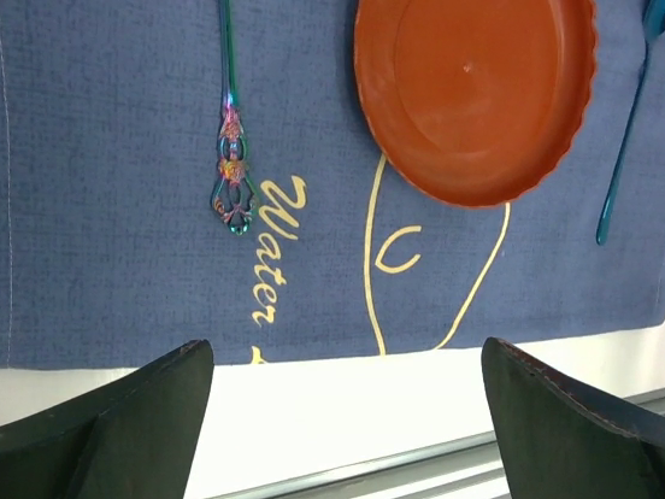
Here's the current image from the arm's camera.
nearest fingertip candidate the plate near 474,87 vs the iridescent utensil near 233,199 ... The iridescent utensil
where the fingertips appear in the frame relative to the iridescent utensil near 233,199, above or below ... Below
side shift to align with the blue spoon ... 0.23 m to the right
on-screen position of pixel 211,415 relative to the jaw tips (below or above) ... Below
